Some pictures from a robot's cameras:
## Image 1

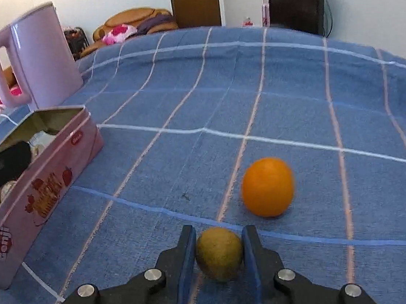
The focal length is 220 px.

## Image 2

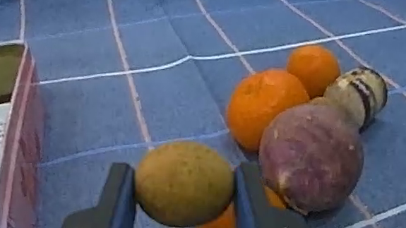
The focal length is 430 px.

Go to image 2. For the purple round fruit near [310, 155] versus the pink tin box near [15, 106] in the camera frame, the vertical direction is down.
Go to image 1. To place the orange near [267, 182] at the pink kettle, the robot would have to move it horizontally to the left in the image.
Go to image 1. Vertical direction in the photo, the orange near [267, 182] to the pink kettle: up.
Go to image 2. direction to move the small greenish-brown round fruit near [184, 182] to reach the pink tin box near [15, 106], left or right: left
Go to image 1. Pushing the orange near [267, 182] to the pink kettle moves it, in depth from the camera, farther
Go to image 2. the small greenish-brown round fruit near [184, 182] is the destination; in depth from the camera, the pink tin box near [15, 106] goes closer
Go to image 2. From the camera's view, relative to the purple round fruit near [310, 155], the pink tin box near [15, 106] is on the left.
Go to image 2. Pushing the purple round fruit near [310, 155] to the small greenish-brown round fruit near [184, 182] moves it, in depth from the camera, closer
